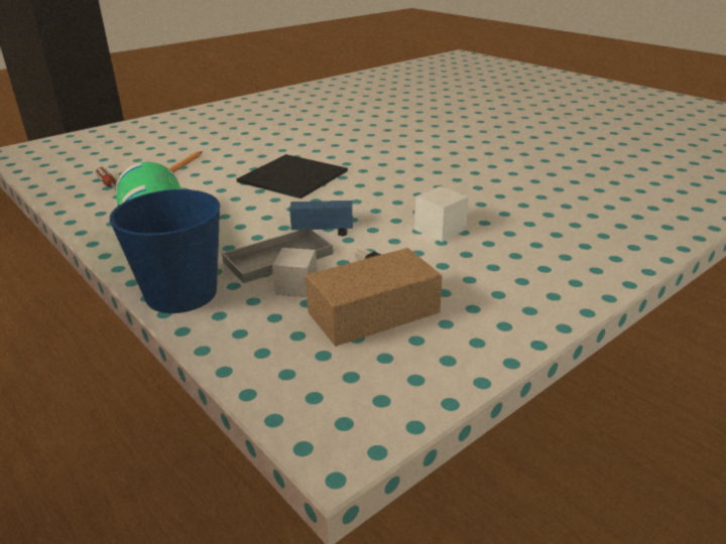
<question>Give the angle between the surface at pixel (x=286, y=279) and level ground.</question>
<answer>90°</answer>
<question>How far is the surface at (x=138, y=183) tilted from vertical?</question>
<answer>76°</answer>
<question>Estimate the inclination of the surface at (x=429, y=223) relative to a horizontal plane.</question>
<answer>90°</answer>
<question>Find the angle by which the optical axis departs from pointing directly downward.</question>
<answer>59°</answer>
